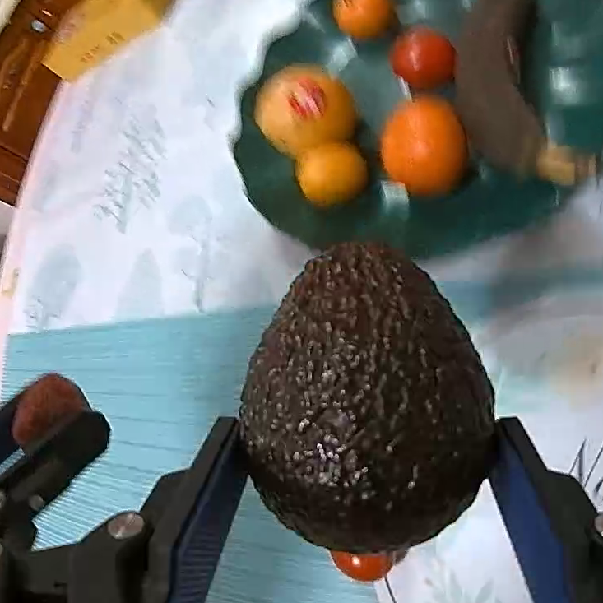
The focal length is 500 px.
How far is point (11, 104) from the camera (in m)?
1.063
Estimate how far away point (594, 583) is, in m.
0.062
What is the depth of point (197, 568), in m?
0.074
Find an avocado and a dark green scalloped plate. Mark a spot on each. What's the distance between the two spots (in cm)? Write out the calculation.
Avocado: at (367, 395), depth: about 8.9 cm
Dark green scalloped plate: at (577, 64), depth: about 23.3 cm
Gap in the image plane: about 18.1 cm
Depth gap = 23.3 - 8.9 = 14.4 cm
Distance = sqrt(gap in the image plane^2 + depth gap^2) = sqrt(18.1^2 + 14.4^2) = 23.1 cm
